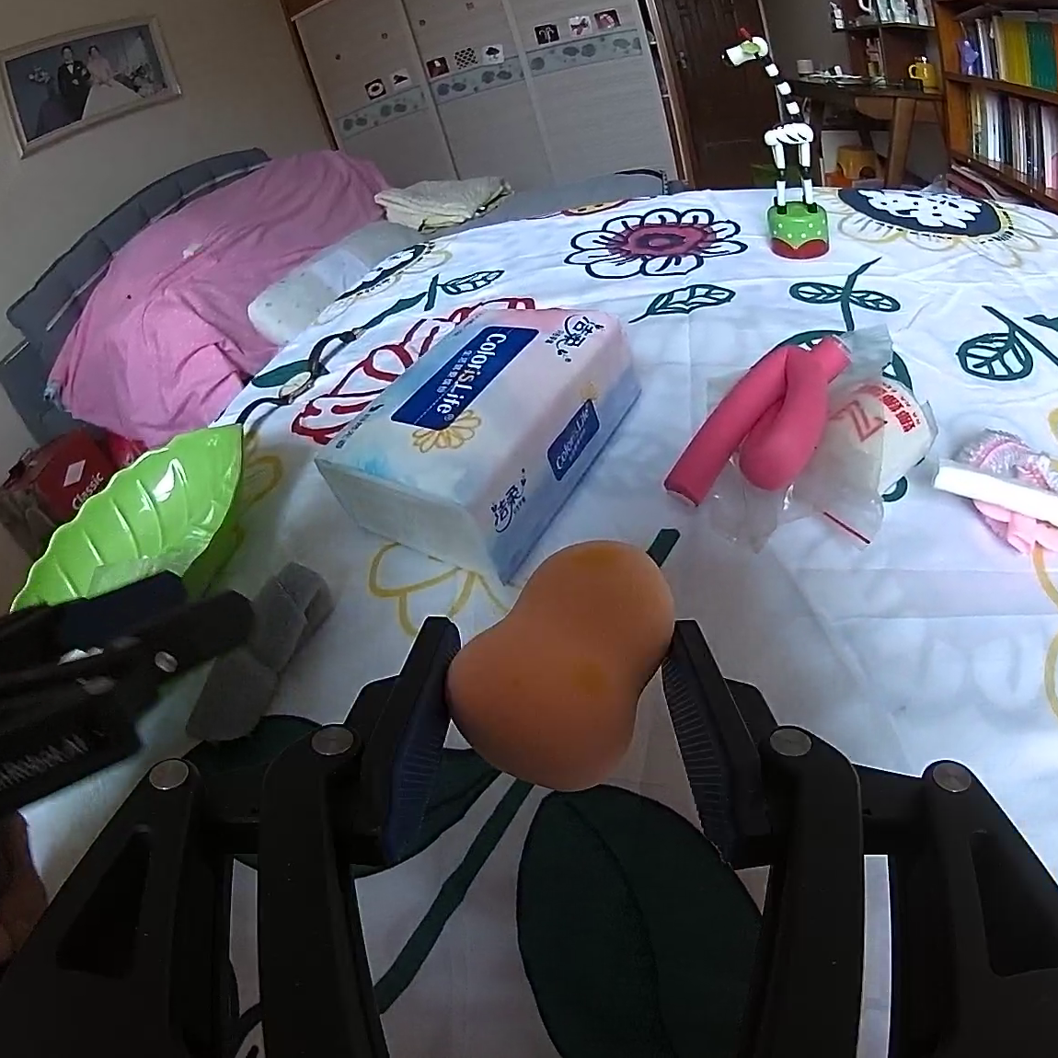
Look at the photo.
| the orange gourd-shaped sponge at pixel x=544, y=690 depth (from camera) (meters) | 0.094 |
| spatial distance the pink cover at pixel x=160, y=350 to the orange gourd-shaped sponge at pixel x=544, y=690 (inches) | 60.8 |
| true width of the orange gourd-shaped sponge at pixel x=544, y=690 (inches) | 1.3 |
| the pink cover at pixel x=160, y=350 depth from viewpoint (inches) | 46.4 |
